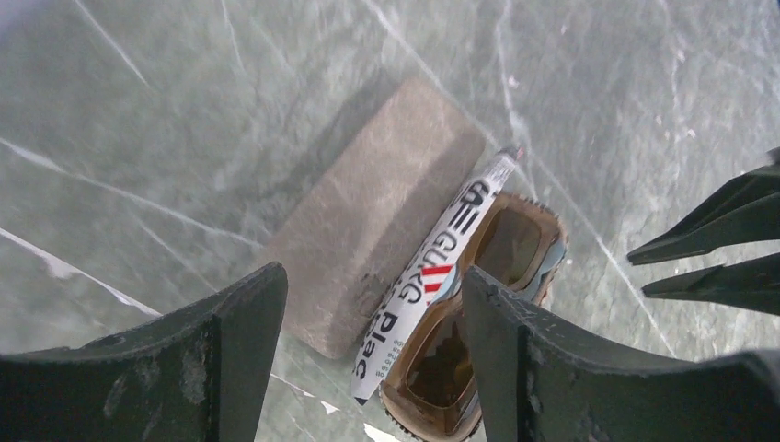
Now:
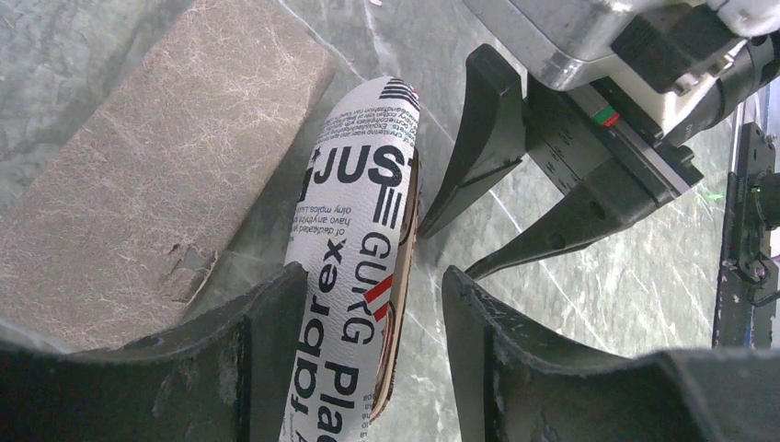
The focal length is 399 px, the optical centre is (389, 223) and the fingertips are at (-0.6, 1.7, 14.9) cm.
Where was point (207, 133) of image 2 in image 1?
[393, 192]
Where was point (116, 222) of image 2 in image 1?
[331, 253]
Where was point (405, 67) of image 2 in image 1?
[535, 138]
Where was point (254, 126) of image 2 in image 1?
[424, 188]
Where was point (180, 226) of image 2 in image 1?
[370, 260]
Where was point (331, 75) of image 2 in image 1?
[482, 149]
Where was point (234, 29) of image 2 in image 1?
[416, 115]
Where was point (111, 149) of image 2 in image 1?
[332, 202]
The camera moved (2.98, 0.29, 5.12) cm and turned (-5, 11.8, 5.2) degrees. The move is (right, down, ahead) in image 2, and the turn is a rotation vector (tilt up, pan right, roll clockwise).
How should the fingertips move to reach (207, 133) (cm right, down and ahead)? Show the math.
In image 1: (393, 192)
Lens distortion: small
Corrected for the turn = (393, 192) rotated by (5, -11.8, -5.2) degrees = (305, 159)
Disparity in x = 305 - 207 = 98 px
Pixels from centre = 305 - 389 = -84 px
Depth = (focal length * move right - pixels from centre * move ahead) / disparity = (399 * 2.98 - (-84) * 5.12) / 98 = (1189.02 - (-430.08)) / 98 = 1619.1 / 98 = 16.5 cm
Right of the camera = (x - centre x) * depth / focal length = (207 - 389) * 16.5 / 399 = -7.5 cm
Down from the camera = (y - centre y) * depth / focal length = (133 - 223) * 16.5 / 399 = -3.7 cm
Offset = (right, down, depth) - fingertips = (-7.5, -3.7, 16.5) - (-0.6, 1.7, 14.9) = (-6.9, -5.4, 1.6) cm
Between the fingers? no
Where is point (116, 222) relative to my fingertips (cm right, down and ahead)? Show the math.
In image 1: (331, 253)
Lens distortion: small
Corrected for the turn = (331, 253) rotated by (5, -11.8, -5.2) degrees = (245, 228)
Disparity in x = 245 - 116 = 129 px
Pixels from centre = 245 - 389 = -144 px
Depth = (focal length * move right - pixels from centre * move ahead) / disparity = (399 * 2.98 - (-144) * 5.12) / 129 = (1189.02 - (-737.28)) / 129 = 1926.3 / 129 = 14.9 cm
Right of the camera = (x - centre x) * depth / focal length = (116 - 389) * 14.9 / 399 = -10.2 cm
Down from the camera = (y - centre y) * depth / focal length = (222 - 223) * 14.9 / 399 = 0.0 cm
Offset = (right, down, depth) - fingertips = (-10.2, 0.0, 14.9) - (-0.6, 1.7, 14.9) = (-9.6, -1.7, 0.0) cm
Between the fingers? no
